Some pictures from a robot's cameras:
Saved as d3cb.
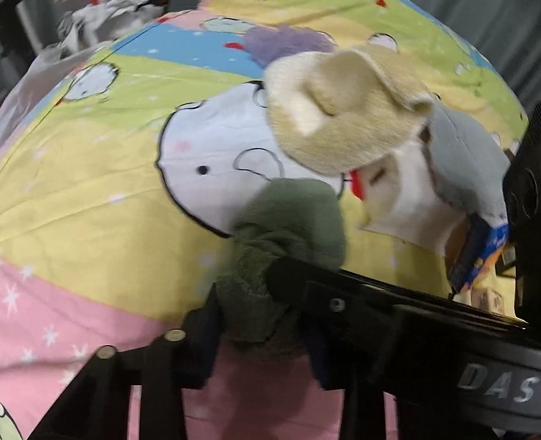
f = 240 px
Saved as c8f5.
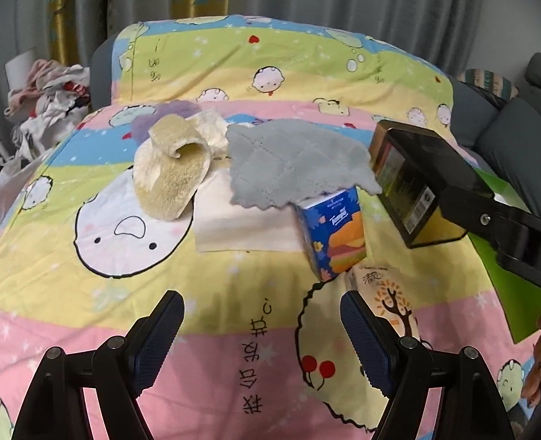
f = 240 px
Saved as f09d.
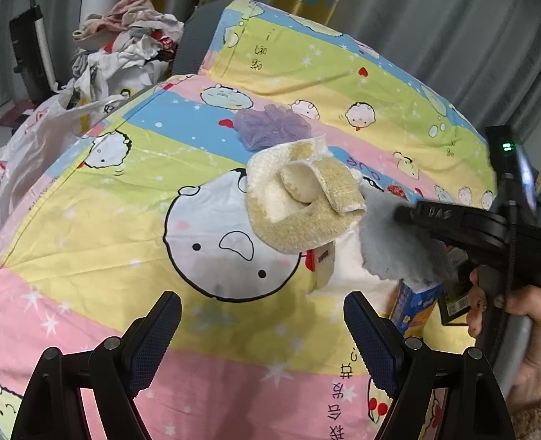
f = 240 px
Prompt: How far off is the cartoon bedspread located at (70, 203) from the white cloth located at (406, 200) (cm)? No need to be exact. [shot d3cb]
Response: ~21 cm

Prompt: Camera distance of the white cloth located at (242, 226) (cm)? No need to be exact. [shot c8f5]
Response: ~20 cm

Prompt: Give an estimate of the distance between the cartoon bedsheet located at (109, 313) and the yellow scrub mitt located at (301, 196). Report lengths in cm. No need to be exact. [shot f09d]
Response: ~21 cm

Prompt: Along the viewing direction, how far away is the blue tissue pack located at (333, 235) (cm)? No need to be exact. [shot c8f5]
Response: ~18 cm

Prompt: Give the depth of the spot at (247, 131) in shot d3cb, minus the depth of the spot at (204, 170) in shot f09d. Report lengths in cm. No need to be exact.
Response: -9 cm

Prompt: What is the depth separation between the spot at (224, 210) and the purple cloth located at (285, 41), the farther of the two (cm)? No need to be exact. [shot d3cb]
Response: ~8 cm

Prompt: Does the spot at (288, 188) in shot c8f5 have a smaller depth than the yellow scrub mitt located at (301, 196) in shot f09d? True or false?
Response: true

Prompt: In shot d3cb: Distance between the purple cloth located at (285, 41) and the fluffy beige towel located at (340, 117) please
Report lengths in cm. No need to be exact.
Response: ~17 cm

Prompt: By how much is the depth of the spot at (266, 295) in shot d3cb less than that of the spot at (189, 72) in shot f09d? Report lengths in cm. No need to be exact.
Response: 37 cm

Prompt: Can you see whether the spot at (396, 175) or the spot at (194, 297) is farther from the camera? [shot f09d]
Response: the spot at (396, 175)

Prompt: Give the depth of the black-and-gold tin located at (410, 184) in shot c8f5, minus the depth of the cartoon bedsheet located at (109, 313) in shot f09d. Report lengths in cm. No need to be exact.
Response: 8 cm

